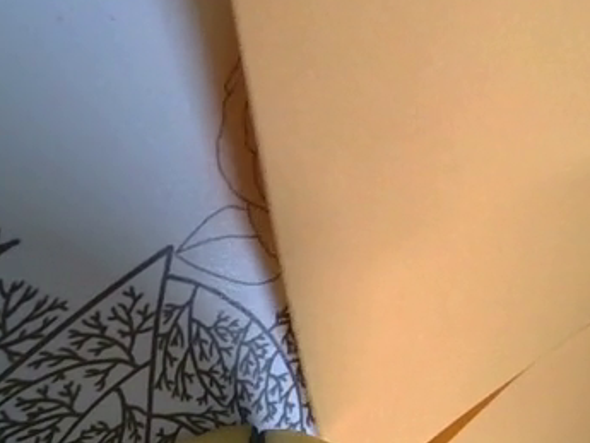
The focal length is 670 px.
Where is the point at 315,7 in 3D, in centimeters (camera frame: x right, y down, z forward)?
(0.2, -2.5, 7.7)

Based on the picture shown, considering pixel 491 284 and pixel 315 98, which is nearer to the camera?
pixel 315 98

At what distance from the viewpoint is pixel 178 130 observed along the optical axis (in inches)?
2.89

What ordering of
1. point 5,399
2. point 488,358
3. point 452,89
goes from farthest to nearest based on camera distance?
point 488,358 > point 452,89 > point 5,399

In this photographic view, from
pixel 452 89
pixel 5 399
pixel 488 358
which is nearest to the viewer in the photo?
pixel 5 399

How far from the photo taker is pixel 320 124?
0.272 ft

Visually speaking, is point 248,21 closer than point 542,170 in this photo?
Yes

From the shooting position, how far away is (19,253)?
67 millimetres

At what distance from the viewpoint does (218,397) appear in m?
0.09

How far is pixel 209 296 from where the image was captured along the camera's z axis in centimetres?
8.3

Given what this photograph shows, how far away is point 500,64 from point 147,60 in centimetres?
5.3

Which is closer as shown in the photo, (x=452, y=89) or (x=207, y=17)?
(x=207, y=17)

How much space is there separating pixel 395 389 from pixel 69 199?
0.207 ft

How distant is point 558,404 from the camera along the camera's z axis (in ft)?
0.46

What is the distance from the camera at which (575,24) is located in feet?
0.34

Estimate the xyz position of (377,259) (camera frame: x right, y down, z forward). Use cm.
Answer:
(1.1, 0.5, 9.6)

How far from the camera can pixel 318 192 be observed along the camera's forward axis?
0.283ft

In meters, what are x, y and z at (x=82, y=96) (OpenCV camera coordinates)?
(-0.022, -0.013, 0.066)

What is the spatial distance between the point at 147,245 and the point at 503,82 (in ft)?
0.19

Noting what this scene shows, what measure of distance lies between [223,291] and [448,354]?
4.7 centimetres

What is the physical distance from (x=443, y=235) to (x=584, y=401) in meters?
0.07

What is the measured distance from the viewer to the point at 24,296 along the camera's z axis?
6.9 cm

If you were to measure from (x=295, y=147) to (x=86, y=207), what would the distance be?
2.6 cm
